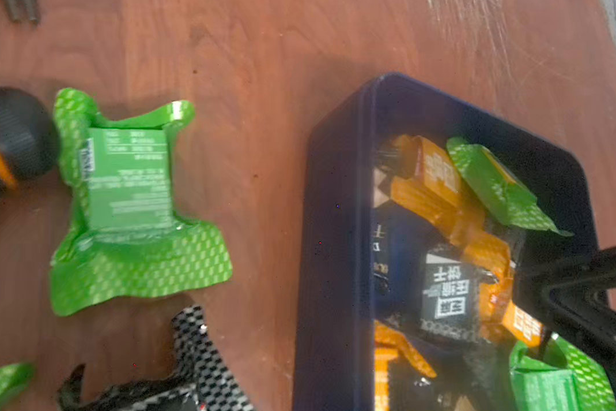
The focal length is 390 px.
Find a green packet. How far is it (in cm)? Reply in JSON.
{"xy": [132, 249], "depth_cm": 17.6}
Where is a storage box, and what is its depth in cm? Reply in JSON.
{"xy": [335, 220], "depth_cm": 19.9}
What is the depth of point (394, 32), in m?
0.309
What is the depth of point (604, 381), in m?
0.251
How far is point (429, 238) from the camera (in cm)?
26.4
